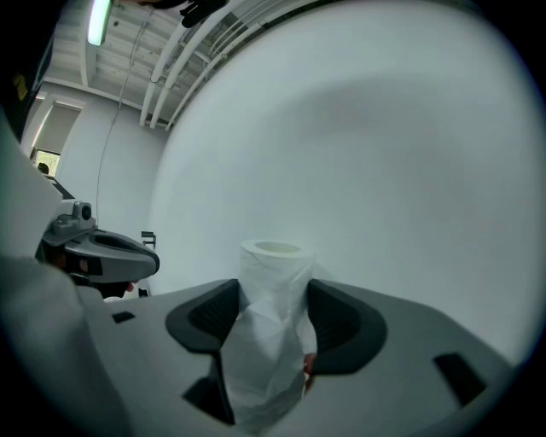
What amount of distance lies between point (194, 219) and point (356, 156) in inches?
14.07

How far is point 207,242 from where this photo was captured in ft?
0.822

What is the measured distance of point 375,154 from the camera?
101 mm

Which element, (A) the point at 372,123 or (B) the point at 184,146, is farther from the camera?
(B) the point at 184,146

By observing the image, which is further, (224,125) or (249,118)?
(224,125)

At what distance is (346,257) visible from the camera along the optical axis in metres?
0.109

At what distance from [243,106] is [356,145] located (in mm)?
294

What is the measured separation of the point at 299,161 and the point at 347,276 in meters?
0.139

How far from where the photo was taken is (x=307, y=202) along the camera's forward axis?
0.457ft

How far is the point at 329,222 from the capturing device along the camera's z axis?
0.123m

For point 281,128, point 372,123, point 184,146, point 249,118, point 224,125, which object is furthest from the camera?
point 184,146

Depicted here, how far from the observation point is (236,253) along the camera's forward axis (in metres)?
0.194

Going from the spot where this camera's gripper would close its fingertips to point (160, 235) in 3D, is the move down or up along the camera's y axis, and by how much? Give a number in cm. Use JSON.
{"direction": "down", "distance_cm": 5.0}

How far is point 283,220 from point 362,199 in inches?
3.46

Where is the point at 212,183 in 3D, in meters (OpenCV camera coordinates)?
(-0.134, -0.074, 0.269)

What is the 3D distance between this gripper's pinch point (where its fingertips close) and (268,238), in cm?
6.2

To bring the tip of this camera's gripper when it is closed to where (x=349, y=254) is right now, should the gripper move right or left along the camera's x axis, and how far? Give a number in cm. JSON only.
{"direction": "right", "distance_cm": 7.9}

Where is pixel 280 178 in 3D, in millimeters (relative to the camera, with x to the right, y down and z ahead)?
(10, -50, 165)

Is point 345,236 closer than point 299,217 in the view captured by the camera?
Yes

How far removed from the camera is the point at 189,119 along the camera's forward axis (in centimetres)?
66.1

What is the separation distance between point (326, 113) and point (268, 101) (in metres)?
0.142

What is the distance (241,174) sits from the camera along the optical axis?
21.4cm

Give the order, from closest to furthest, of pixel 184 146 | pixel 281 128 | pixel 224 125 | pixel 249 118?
pixel 281 128, pixel 249 118, pixel 224 125, pixel 184 146

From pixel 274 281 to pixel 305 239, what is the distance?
0.237ft

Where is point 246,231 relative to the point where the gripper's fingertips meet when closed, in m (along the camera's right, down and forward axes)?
(-0.032, -0.031, 0.082)

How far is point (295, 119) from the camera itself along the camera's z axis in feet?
0.534

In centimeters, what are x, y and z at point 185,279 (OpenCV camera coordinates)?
(-25.4, 18.3, 31.2)
